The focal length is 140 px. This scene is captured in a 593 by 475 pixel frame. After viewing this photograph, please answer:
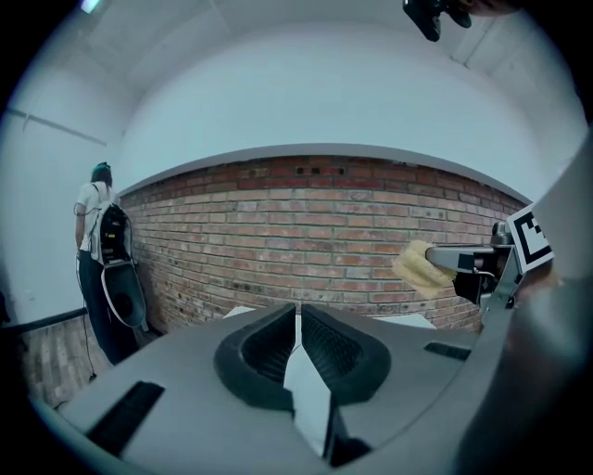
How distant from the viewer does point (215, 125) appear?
1.753ft

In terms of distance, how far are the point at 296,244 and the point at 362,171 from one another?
1.500ft

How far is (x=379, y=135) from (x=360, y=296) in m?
0.682

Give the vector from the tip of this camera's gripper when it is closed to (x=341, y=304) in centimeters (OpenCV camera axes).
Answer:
(18.9, 26.2, 48.3)

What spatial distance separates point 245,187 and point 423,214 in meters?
0.889

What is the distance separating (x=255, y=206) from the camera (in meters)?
0.652

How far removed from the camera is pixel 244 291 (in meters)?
0.663

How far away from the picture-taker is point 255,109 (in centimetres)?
50.1

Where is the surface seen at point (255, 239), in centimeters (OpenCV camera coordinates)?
(-20.7, 1.6, 65.2)

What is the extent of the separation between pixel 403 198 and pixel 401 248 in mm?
233

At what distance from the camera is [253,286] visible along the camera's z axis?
65.5cm

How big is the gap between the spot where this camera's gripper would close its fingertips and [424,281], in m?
0.208

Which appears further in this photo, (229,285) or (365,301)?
(229,285)

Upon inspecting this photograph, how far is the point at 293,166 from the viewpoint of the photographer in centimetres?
62.2

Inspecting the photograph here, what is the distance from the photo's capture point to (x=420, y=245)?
18.7cm

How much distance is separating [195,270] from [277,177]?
0.707 metres

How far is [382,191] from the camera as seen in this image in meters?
0.566

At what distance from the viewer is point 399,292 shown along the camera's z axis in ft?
1.812

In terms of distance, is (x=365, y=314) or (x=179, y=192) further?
(x=179, y=192)

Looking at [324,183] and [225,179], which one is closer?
[324,183]

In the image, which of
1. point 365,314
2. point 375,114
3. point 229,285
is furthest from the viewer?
point 229,285

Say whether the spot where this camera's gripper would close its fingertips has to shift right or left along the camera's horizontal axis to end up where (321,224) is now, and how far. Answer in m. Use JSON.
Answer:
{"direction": "right", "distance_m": 0.095}

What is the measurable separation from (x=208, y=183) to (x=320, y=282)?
0.810m

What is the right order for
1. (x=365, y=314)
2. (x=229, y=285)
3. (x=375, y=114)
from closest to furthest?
(x=375, y=114)
(x=365, y=314)
(x=229, y=285)

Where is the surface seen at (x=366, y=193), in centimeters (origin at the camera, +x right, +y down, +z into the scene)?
(30.4, -19.3, 57.7)

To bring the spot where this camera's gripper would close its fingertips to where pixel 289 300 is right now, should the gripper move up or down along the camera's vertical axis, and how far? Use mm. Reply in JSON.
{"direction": "down", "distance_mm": 249}

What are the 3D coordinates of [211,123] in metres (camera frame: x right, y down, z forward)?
(-0.450, -0.584, 0.539)
